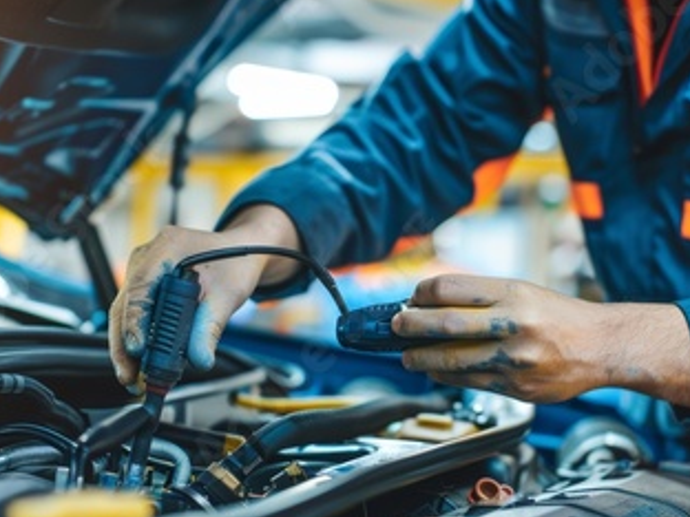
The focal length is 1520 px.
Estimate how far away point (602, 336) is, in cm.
102.1
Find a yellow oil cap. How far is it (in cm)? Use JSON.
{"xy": [80, 515], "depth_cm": 75.5}
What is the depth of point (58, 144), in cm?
138.6
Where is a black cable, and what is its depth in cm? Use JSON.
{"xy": [270, 252], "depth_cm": 105.0}
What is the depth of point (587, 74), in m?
1.31
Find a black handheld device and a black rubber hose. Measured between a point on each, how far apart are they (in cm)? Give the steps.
Black handheld device: pixel (374, 330), depth ≈ 102.8 cm
Black rubber hose: pixel (308, 434), depth ≈ 108.1 cm
Gap in the image plane ≈ 8.7 cm
Depth gap = 108.1 - 102.8 = 5.3 cm
Distance = sqrt(gap in the image plane^2 + depth gap^2) = sqrt(8.7^2 + 5.3^2) = 10.2 cm
